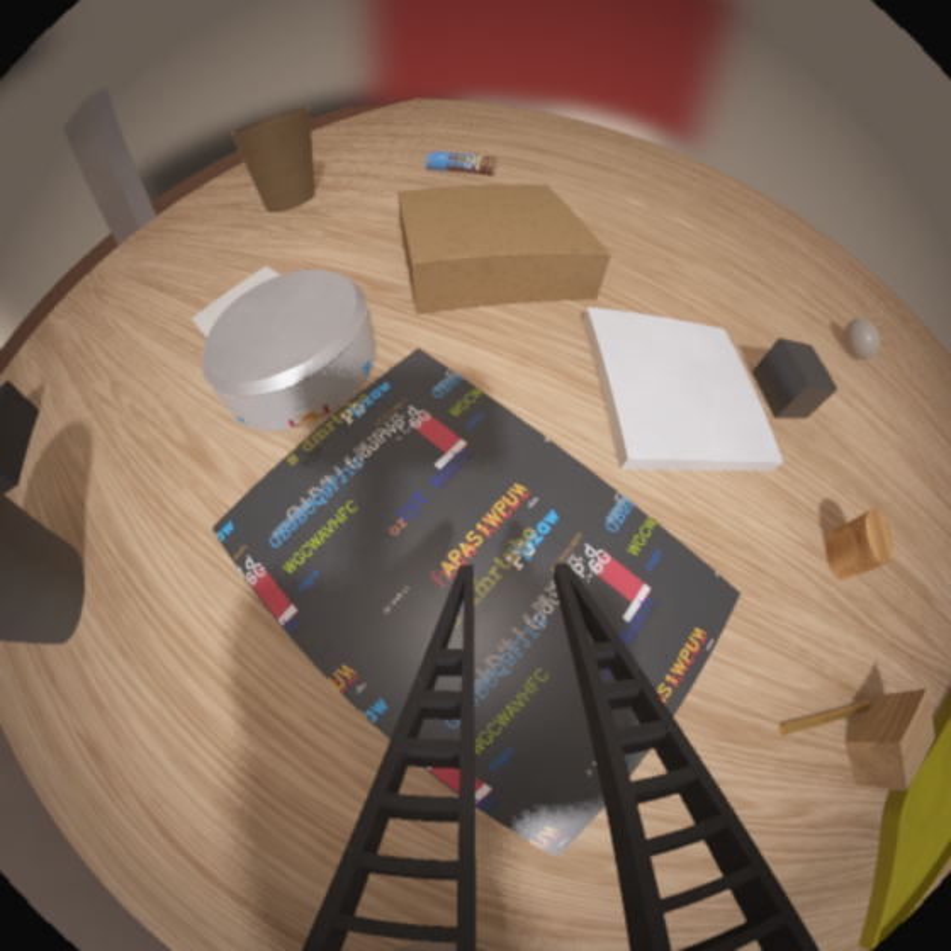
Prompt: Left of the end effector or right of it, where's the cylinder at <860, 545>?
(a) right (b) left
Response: a

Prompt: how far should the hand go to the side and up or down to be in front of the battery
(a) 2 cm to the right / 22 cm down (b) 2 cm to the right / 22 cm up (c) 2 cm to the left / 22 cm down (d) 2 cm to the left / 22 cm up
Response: d

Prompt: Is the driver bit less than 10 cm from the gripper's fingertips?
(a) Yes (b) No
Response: b

